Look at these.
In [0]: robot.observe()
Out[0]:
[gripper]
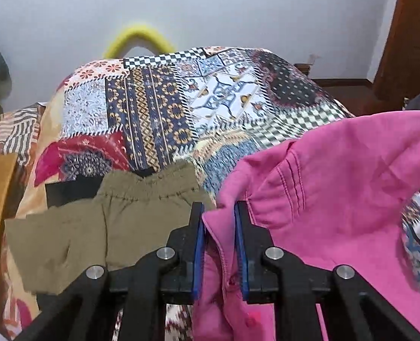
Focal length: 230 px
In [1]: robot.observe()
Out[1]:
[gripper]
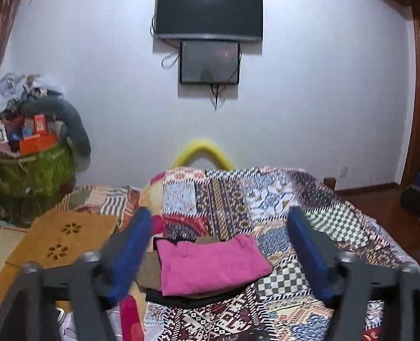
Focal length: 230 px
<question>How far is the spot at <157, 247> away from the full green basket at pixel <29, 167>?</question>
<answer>116.1 centimetres</answer>
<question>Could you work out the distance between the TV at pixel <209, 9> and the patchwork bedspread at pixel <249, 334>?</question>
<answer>165.0 centimetres</answer>
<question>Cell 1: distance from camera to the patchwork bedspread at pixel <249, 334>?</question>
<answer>32.8 centimetres</answer>
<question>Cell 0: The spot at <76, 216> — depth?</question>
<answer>32.8 centimetres</answer>
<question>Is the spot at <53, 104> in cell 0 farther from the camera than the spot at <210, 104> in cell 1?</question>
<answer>No</answer>
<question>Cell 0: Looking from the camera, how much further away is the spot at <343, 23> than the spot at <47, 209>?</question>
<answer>100.4 centimetres</answer>
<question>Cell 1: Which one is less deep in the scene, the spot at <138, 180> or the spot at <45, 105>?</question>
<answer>The spot at <45, 105></answer>
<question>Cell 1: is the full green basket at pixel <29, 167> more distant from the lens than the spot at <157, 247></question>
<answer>Yes</answer>
